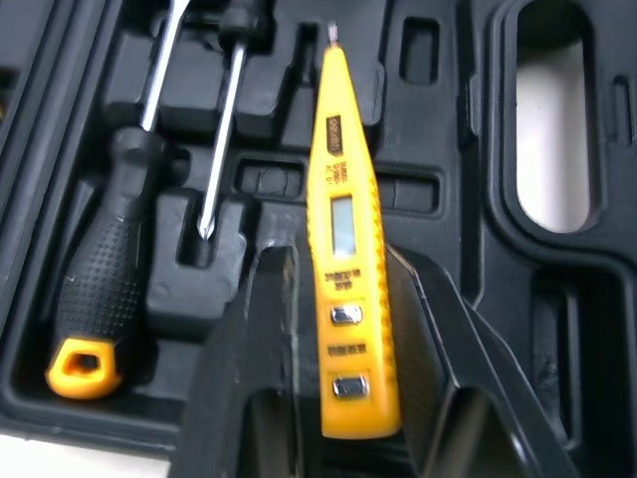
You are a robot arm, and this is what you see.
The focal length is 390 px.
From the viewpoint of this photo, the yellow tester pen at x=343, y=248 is 9.1 cm away.
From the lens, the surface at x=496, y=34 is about 13.4 cm away.
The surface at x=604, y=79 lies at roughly 12.4 cm from the camera.
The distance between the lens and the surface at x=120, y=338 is 11.4 cm.
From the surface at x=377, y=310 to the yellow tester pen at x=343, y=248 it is 1.7 cm.
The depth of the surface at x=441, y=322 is 6.4 cm.
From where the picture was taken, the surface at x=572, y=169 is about 14.0 cm away.
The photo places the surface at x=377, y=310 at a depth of 8.3 cm.
